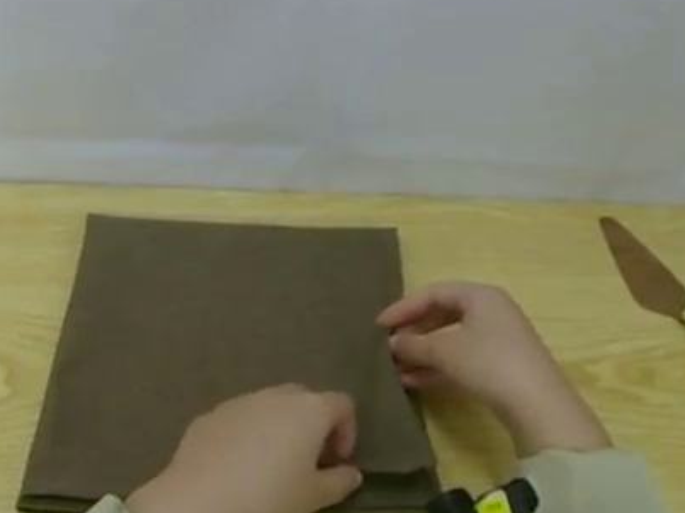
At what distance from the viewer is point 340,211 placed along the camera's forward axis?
2.176 ft

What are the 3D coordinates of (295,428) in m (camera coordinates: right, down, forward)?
(-0.025, 0.095, 0.436)

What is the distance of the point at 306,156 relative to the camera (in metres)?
0.651

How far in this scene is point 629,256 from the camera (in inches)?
27.06

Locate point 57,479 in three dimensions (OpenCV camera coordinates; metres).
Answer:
(-0.161, 0.137, 0.483)

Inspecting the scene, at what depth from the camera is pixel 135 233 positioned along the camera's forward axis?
2.003 ft

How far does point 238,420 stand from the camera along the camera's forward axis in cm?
44.1

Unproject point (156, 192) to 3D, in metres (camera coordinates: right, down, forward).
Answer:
(-0.152, -0.057, 0.665)

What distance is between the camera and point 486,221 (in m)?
0.692

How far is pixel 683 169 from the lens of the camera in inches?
27.89

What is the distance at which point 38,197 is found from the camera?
25.21 inches

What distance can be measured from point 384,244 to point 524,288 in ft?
0.374

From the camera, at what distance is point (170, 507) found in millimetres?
389

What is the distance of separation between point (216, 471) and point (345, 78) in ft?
1.054
